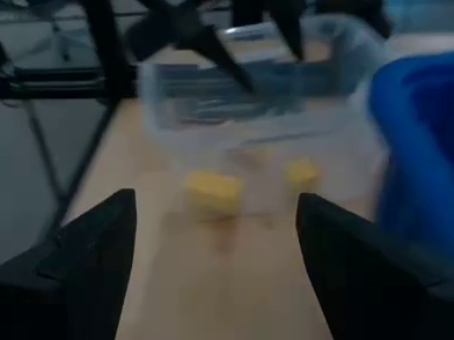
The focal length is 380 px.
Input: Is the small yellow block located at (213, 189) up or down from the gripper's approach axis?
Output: down
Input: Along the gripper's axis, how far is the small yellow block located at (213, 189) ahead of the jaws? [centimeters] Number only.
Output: 28.5
